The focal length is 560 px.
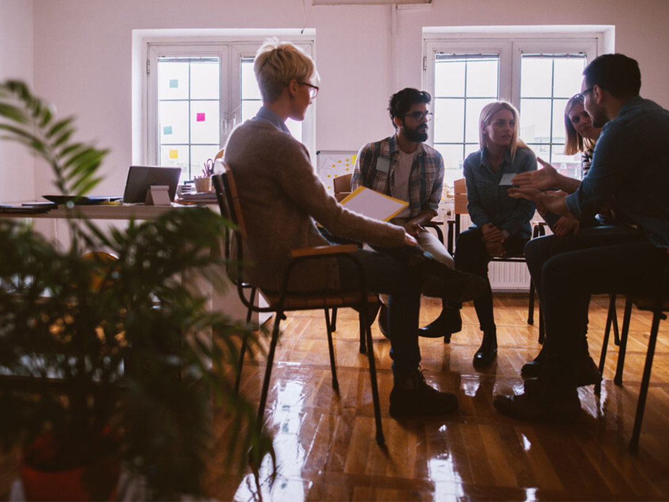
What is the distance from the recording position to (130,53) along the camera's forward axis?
4.67 metres

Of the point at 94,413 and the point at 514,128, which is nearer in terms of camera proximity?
the point at 94,413

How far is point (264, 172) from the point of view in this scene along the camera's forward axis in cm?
168

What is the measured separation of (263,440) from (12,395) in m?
0.39

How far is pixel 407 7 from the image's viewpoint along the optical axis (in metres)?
4.48

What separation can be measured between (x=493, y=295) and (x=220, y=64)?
304 cm

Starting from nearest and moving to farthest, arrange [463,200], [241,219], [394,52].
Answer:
[241,219] → [463,200] → [394,52]

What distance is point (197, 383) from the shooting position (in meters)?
2.27

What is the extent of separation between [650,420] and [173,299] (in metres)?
1.74

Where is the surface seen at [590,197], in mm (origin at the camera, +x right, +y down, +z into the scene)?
(855, -177, 1858)

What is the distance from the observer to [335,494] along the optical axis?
1.44m

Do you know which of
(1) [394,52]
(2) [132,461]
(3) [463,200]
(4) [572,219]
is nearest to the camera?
(2) [132,461]

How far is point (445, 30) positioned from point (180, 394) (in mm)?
4428

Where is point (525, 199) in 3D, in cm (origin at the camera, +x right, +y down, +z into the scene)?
(99, -27, 291)

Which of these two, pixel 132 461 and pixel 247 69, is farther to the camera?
pixel 247 69

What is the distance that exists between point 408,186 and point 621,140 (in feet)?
4.12

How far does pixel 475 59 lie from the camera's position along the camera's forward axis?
15.4ft

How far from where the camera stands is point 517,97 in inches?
185

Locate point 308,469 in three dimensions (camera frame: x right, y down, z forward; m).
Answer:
(-0.07, 0.61, 1.57)

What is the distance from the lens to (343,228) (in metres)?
1.74

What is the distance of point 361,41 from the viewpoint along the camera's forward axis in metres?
4.51

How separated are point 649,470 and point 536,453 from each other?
30 centimetres

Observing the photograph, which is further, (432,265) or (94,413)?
(432,265)
